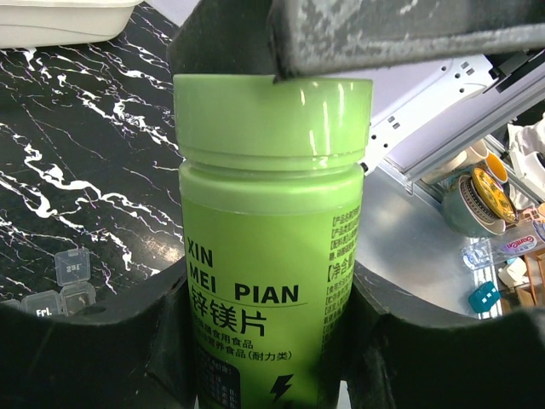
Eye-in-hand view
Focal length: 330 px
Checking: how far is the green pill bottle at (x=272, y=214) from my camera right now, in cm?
about 7.0 centimetres
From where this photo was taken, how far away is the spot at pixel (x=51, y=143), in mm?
about 393 millimetres
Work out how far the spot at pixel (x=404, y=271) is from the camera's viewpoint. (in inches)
about 24.3 inches
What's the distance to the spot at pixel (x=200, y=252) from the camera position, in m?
about 0.081 metres
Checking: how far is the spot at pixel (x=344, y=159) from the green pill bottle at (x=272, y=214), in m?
about 0.020 metres
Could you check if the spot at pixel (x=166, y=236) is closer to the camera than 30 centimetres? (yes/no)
no
